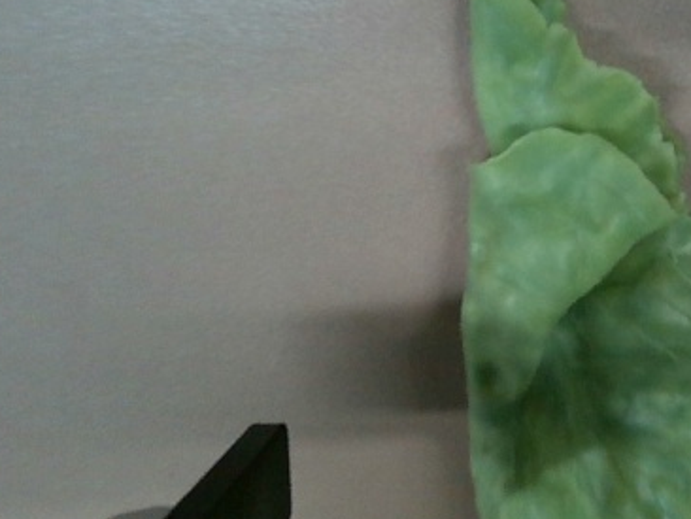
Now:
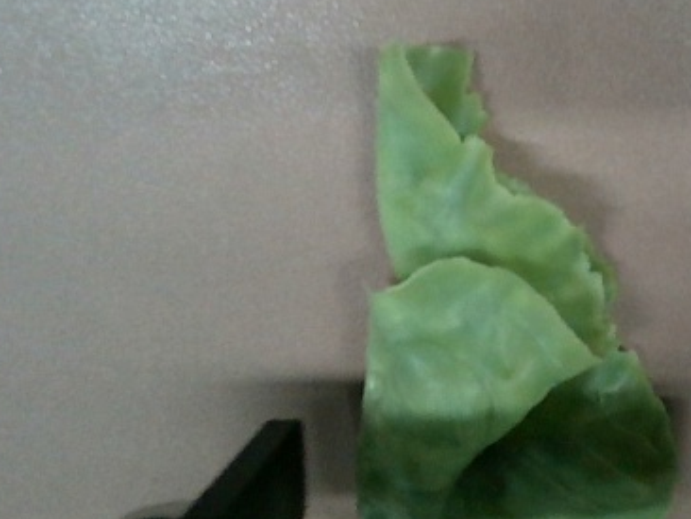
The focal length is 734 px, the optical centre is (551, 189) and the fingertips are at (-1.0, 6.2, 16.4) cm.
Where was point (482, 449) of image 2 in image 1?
[577, 297]
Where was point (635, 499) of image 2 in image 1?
out of view
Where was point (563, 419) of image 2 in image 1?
[643, 276]
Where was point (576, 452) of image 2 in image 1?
[654, 305]
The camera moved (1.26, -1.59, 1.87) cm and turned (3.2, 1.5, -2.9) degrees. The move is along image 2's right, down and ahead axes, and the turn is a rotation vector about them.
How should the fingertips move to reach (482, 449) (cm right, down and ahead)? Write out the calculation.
Match in image 1: (577, 297)
Lens distortion: small
Without the rotation = (577, 297) rotated by (-3.2, -1.5, 2.9) degrees = (551, 340)
Parallax in y = 340 - 449 = -109 px
Pixels from centre = 340 - 189 = 151 px
Depth = (focal length * move down - pixels from centre * move ahead) / parallax = (734 * (-1.59) - 151 * 1.87) / (-109) = (-1167.06 - 282.37) / (-109) = -1449.43 / (-109) = 13.3 cm
Right of the camera = (x - centre x) * depth / focal length = (482 - 551) * 13.3 / 734 = -1.3 cm
Down from the camera = (y - centre y) * depth / focal length = (449 - 189) * 13.3 / 734 = 4.7 cm
From the fingertips = (right, down, depth) - fingertips = (-1.3, 4.7, 13.3) - (-1.0, 6.2, 16.4) = (-0.3, -1.5, -3.1) cm
Between the fingers? maybe
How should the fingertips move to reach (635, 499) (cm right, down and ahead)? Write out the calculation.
Match in image 1: out of view, so can't triangulate
Estimated depth: about 14.8 cm
Right of the camera = (x - centre x) * depth / focal length = (635 - 551) * 14.8 / 734 = 1.7 cm
Down from the camera = (y - centre y) * depth / focal length = (499 - 189) * 14.8 / 734 = 6.3 cm
From the fingertips = (right, down, depth) - fingertips = (1.7, 6.3, 14.8) - (-1.0, 6.2, 16.4) = (2.7, 0.1, -1.6) cm
Between the fingers? maybe
